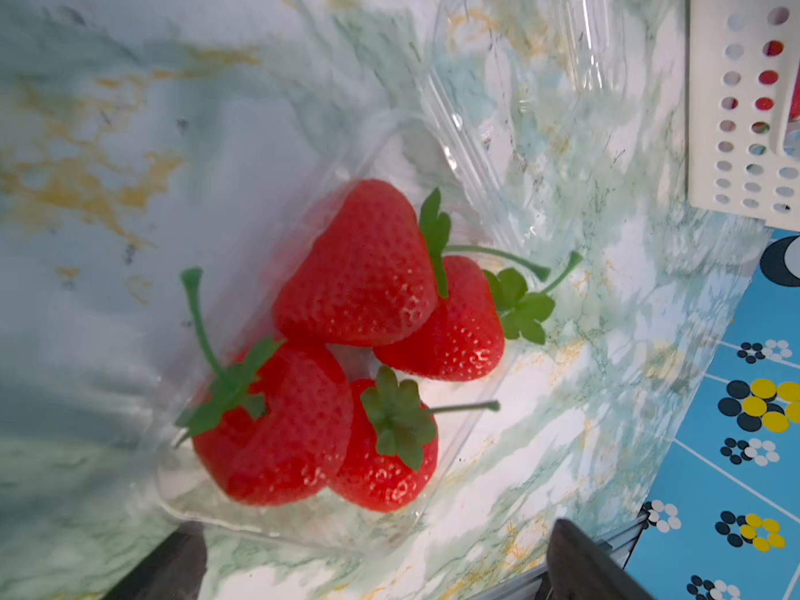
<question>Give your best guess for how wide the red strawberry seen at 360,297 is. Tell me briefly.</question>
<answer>3.5 centimetres</answer>
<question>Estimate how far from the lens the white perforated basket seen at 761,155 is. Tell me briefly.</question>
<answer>Roughly 23.2 centimetres.</answer>
